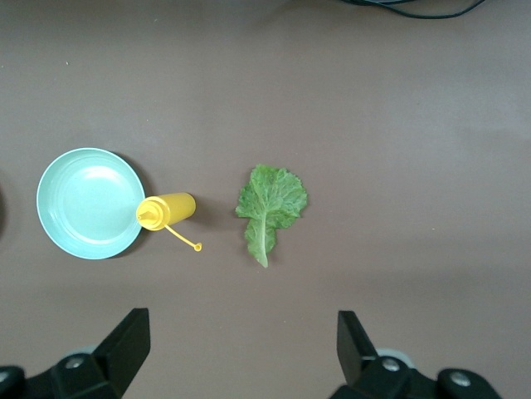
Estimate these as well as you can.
Which of the gripper's sides, left or right, faces the yellow squeeze bottle located at column 161, row 211 from the wrist camera's view?
(A) left
(B) right
A
If the box drawn around the leaf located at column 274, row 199 is expanded until it covers the yellow squeeze bottle located at column 161, row 211 too, which vertical edge of the box stays where it was, the left or right one?
(A) left
(B) right
B
